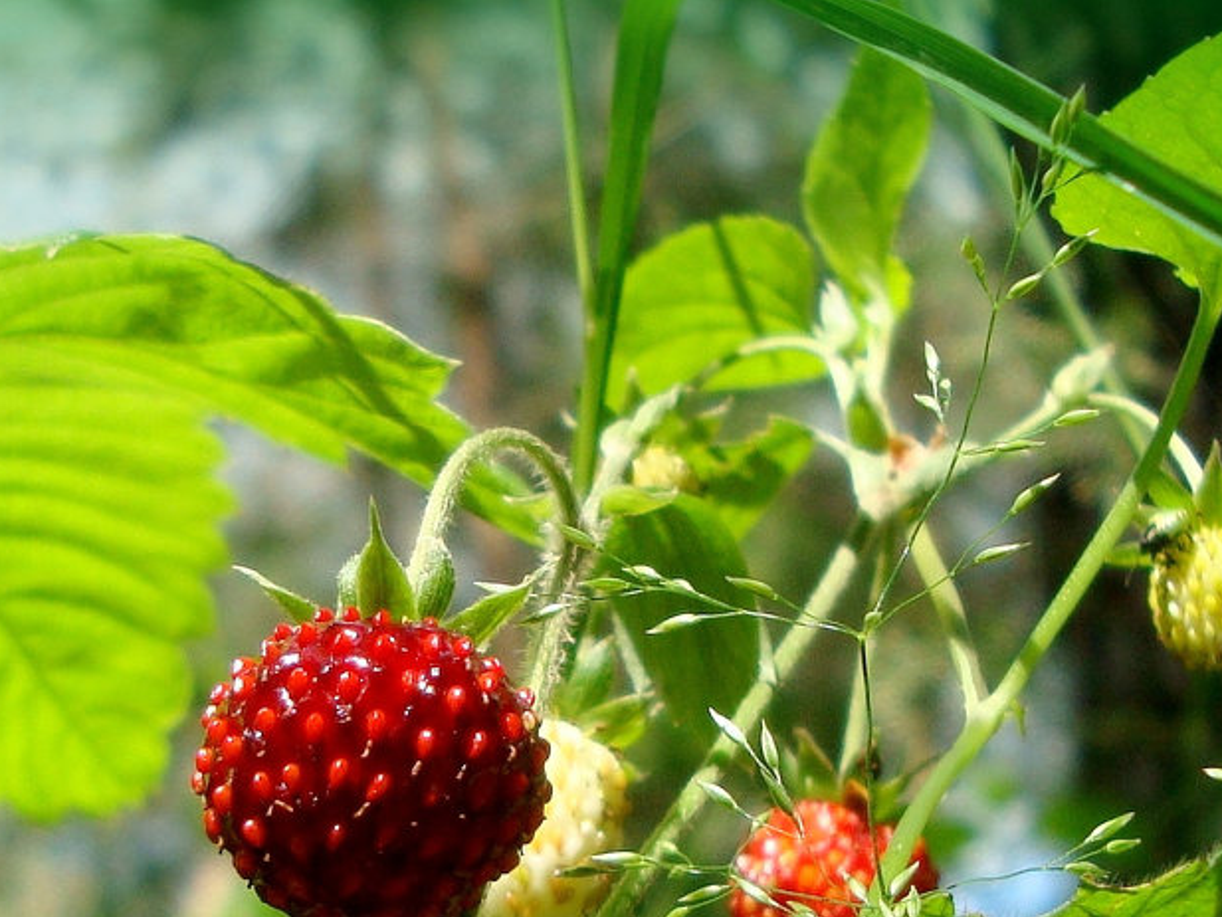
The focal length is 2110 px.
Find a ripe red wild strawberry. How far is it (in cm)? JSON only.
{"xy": [369, 773], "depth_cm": 8.3}
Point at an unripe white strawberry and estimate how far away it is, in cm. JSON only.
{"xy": [561, 842], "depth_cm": 9.1}
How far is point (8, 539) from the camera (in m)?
0.132
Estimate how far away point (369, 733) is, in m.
0.082
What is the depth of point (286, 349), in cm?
10.2
